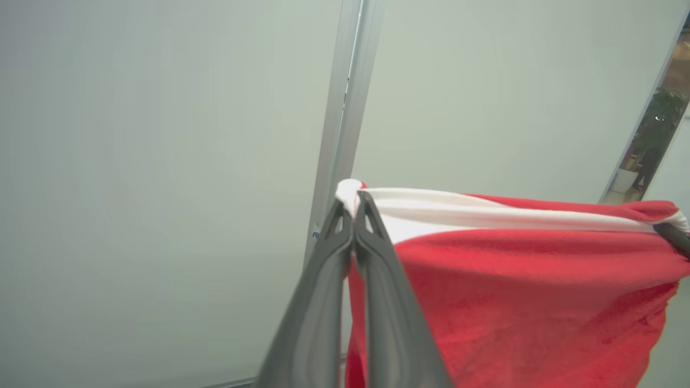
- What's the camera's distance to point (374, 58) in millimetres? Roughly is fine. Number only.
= 437
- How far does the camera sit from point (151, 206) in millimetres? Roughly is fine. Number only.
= 390
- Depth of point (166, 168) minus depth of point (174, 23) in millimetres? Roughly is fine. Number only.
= 52
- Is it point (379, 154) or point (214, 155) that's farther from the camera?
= point (379, 154)
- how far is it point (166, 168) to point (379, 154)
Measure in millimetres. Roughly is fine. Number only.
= 352
